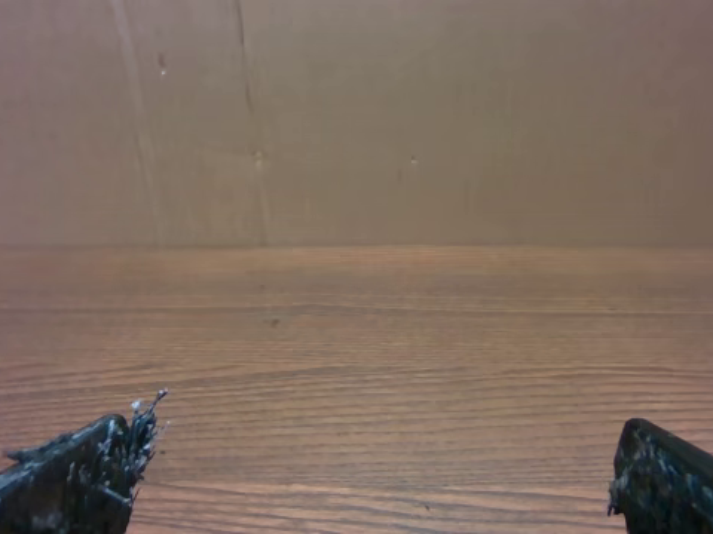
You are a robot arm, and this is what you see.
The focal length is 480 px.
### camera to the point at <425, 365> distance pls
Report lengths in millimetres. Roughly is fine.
Roughly 402 millimetres.

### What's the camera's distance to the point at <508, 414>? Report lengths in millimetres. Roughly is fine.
Roughly 344 millimetres.

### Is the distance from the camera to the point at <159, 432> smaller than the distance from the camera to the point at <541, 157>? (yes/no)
Yes.

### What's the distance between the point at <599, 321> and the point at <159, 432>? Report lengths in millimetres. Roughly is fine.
Roughly 389 millimetres.

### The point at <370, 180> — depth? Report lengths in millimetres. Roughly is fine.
Roughly 601 millimetres.

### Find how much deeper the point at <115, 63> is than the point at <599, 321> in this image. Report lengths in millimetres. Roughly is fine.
Roughly 127 millimetres.

